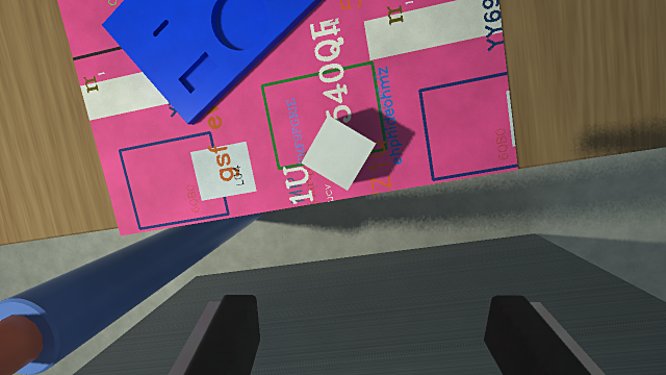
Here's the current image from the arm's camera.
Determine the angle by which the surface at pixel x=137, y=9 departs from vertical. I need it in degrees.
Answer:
90
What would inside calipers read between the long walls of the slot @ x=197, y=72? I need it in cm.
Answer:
1.8
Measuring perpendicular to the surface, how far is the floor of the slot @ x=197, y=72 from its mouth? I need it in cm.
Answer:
0.7
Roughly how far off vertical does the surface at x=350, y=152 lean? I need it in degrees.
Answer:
90
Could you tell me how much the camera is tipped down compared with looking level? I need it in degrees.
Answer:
81
